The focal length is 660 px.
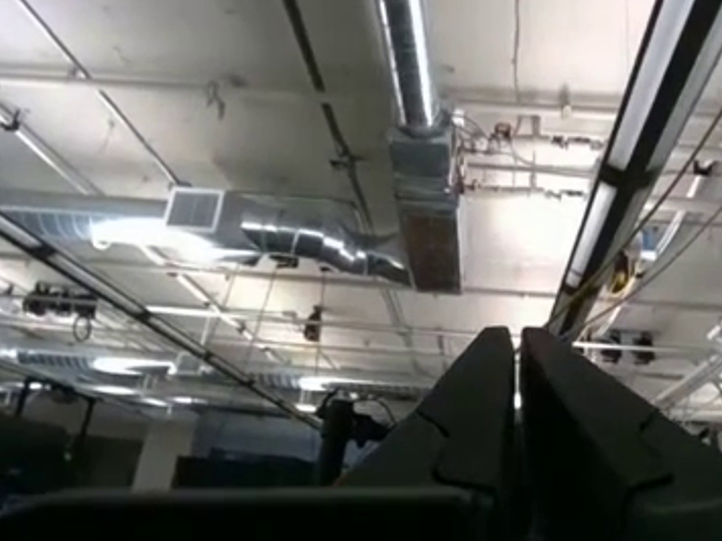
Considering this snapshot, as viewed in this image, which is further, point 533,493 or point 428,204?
point 428,204

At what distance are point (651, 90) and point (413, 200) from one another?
1.76 m

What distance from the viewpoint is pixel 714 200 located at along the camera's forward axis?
11.351 ft

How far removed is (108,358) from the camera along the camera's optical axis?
19.400 ft

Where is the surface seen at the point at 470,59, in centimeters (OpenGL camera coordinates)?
(49.5, 94.6, -288.0)

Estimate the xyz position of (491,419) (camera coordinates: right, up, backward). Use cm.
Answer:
(1.4, -1.6, -7.2)

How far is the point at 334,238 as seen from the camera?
4.32m

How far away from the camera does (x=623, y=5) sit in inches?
95.52

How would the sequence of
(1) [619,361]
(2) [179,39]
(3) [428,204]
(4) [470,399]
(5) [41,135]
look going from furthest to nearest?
1. (1) [619,361]
2. (5) [41,135]
3. (3) [428,204]
4. (2) [179,39]
5. (4) [470,399]

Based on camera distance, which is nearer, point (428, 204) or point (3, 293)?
point (428, 204)

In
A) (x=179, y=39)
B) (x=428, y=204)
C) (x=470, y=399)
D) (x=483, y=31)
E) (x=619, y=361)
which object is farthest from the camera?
(x=619, y=361)

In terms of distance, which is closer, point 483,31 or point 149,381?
point 483,31

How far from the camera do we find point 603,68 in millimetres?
2780

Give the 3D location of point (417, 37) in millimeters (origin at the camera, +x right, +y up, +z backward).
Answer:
(215, 868, -2413)

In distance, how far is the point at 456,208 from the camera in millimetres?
3559

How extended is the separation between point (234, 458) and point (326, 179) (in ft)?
10.03

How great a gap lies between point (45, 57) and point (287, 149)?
1.20 metres

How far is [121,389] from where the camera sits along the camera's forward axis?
593.8 centimetres

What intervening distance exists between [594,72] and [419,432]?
10.054 ft

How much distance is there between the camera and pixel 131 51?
3125 millimetres

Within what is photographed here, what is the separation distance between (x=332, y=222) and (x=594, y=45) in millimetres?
2133

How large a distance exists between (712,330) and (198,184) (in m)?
3.87

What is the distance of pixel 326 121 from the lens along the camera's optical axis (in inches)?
133.45
